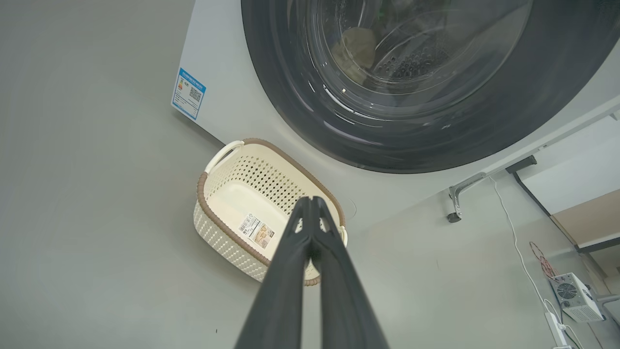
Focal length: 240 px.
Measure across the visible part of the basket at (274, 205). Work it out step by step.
Actual size ≈ 25.1 cm
Endpoints: (229, 261), (305, 169)
Size in pixels = √((305 − 229)² + (261 − 169)²) = 119 px
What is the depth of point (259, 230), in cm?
55.9
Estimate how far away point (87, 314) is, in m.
0.336
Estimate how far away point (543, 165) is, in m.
2.662
